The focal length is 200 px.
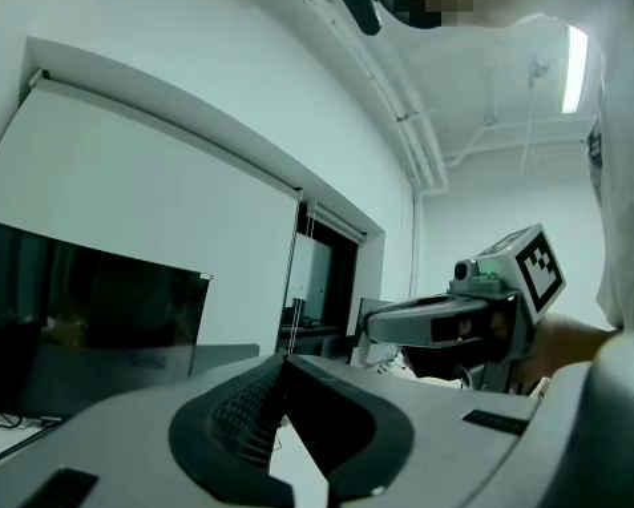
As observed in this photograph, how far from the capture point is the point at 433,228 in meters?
2.737

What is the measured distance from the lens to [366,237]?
1.807 m

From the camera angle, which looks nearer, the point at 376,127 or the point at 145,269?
the point at 145,269

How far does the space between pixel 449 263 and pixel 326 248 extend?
76.13 inches

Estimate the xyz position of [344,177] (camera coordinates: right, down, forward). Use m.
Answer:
(0.183, -0.481, 1.237)

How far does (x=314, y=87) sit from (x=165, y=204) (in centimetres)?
114.1

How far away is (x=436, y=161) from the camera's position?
7.115ft

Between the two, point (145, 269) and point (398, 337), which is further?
point (145, 269)

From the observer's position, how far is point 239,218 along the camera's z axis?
81.9 centimetres

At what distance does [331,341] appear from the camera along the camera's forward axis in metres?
0.933

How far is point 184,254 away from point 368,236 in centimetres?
151.1

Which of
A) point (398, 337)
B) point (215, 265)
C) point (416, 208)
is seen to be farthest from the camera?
point (416, 208)

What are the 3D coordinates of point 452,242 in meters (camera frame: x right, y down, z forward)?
(1.849, -0.161, 2.550)

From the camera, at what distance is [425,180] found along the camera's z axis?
2562mm

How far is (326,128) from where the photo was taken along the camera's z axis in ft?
3.680

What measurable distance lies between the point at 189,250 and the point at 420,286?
2765mm

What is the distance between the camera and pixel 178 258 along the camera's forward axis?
0.613 metres

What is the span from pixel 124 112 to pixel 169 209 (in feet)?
1.366

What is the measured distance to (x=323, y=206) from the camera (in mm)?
1338

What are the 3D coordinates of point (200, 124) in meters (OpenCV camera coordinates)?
(-0.443, -0.525, 0.632)

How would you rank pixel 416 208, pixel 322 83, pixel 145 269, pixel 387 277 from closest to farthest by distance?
1. pixel 145 269
2. pixel 322 83
3. pixel 387 277
4. pixel 416 208

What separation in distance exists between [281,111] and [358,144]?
79.7cm

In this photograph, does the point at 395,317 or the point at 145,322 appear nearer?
the point at 395,317
